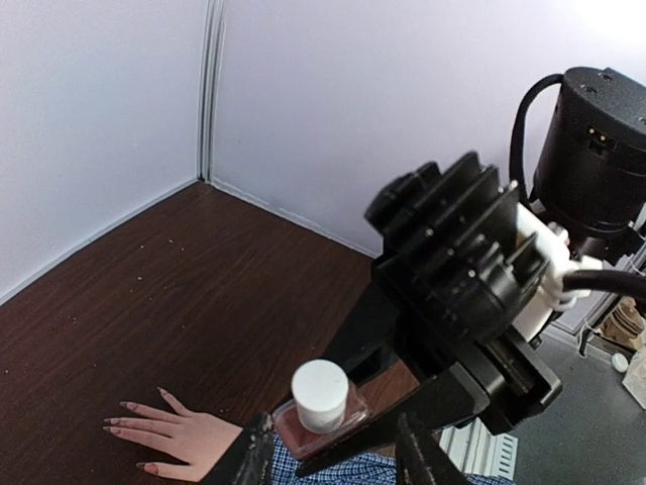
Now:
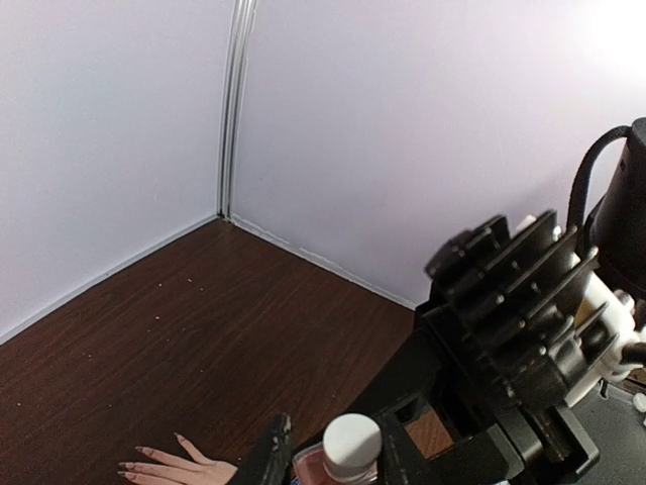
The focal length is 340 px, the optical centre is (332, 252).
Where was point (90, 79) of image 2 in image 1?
[70, 47]
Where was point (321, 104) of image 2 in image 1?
[298, 66]
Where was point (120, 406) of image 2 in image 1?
[105, 365]
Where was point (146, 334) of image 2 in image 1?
[129, 295]
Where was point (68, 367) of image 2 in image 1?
[53, 331]
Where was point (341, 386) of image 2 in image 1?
[320, 338]
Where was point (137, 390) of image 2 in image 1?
[121, 348]
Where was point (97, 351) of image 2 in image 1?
[81, 313]
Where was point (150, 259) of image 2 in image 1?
[132, 223]
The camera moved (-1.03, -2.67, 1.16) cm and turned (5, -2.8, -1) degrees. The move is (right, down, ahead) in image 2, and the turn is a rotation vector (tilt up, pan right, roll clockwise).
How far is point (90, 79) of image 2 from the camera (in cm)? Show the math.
Match in image 1: (70, 47)
Lens distortion: too large to triangulate
Depth ≈ 41.2 cm
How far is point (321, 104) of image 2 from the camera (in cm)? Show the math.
Match in image 1: (298, 66)
Lens distortion: too large to triangulate
Depth ≈ 64.3 cm
